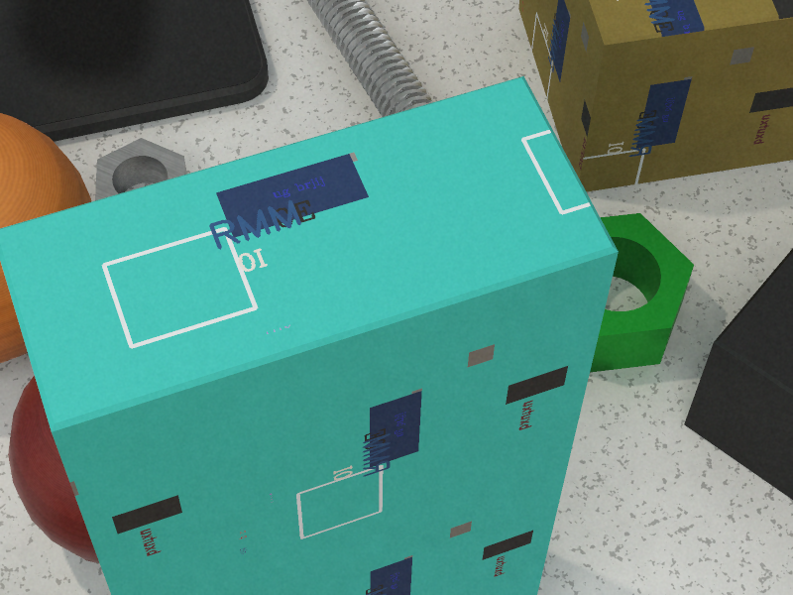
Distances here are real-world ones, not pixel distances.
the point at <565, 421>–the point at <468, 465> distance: 0.8 in
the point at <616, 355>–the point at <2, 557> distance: 6.9 in
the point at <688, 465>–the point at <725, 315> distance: 2.0 in
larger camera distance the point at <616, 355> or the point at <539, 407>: the point at <616, 355>
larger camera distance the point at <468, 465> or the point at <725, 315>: the point at <725, 315>
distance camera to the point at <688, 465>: 17.4 in
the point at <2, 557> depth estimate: 16.7 in
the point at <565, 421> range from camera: 12.1 in
